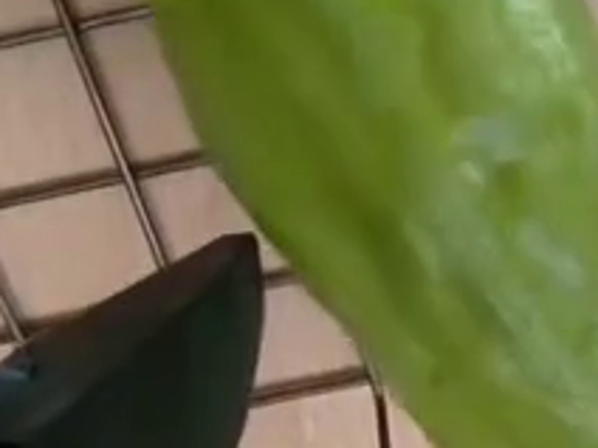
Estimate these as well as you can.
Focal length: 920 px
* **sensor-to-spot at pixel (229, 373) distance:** 10.0 cm
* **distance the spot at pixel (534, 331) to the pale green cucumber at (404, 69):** 3.6 cm
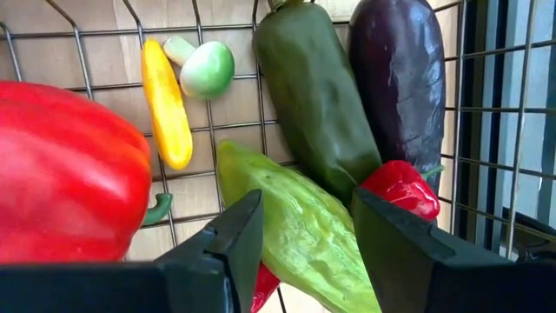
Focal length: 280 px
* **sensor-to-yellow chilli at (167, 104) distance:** 13.7 cm
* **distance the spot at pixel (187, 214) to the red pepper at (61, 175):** 8.4 cm
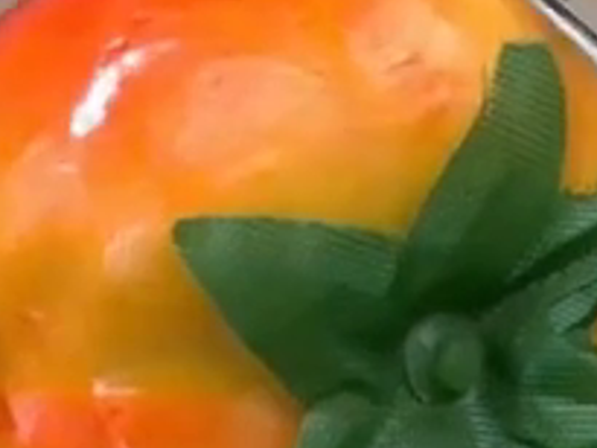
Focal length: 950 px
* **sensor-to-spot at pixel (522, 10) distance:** 7.2 cm
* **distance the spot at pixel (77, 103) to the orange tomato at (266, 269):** 1.9 cm
